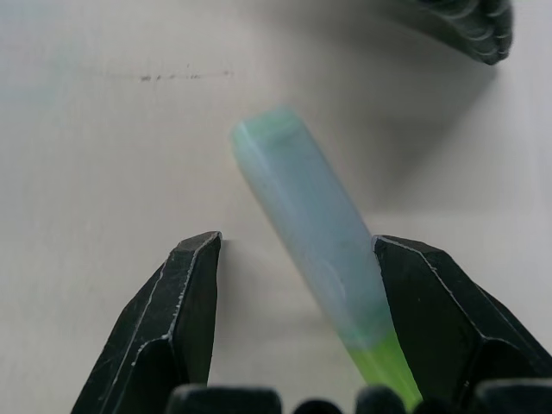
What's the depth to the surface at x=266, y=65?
Around 0.123 m.
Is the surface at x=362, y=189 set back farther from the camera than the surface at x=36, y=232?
Yes.
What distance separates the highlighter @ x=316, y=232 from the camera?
Around 0.106 m.
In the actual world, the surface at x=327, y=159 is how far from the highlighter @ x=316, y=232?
Around 0.028 m.
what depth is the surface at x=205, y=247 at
Around 0.083 m.
